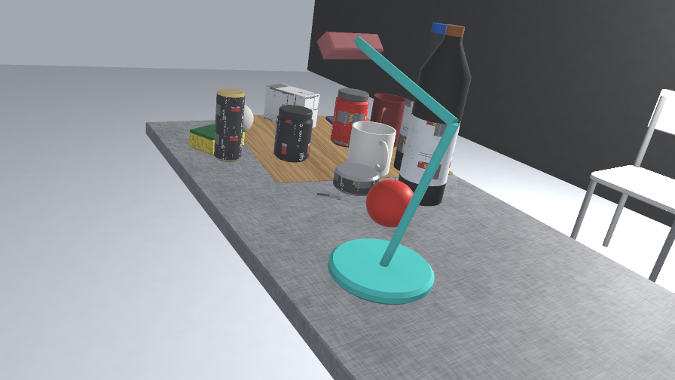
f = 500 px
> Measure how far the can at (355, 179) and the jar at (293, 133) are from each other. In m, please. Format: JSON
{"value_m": 0.178}
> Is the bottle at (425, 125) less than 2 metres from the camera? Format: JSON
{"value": true}
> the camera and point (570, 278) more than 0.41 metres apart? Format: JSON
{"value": true}
